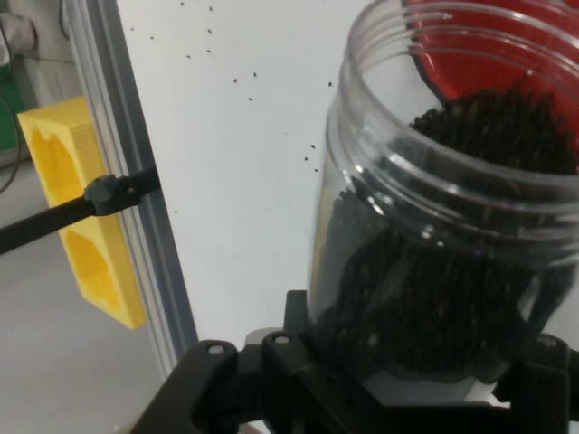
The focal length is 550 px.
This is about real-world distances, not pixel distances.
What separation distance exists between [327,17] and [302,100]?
55mm

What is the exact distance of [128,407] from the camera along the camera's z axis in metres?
0.91

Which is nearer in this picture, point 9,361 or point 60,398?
point 60,398

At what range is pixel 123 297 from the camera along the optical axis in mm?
736

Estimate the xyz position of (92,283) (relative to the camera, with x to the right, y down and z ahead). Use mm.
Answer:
(-293, 100, 821)

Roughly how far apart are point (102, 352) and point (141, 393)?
0.16m

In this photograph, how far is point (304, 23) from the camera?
1.037ft

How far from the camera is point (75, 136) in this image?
0.64 m

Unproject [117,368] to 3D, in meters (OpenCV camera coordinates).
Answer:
(-0.311, 0.275, 0.995)

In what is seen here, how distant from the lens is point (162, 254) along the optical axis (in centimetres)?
69.5

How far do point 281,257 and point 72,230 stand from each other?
0.45m

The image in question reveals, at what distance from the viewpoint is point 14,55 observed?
1825 mm

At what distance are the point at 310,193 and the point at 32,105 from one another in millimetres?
1908

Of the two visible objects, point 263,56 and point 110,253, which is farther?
point 110,253

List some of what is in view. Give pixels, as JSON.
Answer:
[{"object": "jar", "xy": [451, 207]}, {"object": "bowl", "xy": [488, 54]}]

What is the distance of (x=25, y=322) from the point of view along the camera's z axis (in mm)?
1211

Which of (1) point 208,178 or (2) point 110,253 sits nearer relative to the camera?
(1) point 208,178

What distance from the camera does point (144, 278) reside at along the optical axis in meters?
0.71
